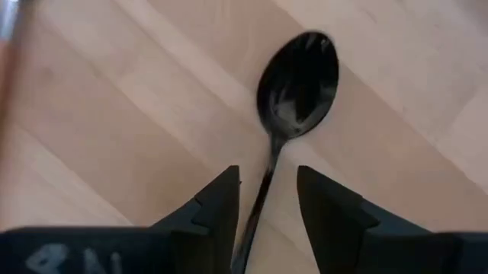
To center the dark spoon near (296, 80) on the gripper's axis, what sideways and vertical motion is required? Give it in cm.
1.5 cm to the right; 4.0 cm up

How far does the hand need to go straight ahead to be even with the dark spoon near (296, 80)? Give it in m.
about 0.026 m

